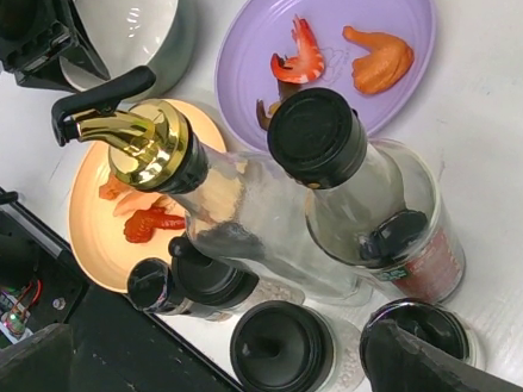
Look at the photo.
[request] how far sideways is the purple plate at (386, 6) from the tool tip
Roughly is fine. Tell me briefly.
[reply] 14cm to the right, roughly.
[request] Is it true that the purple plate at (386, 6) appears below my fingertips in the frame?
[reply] No.
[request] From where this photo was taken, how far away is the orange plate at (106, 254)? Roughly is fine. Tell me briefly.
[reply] The camera is 54cm from the orange plate at (106, 254).
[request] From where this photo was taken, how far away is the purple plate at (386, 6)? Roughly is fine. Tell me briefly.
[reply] I'd estimate 44cm.
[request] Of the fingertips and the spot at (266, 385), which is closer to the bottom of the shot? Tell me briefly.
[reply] The spot at (266, 385) is nearer the bottom of the shot than the fingertips.
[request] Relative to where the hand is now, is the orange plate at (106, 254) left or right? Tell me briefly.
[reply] I'd say left.
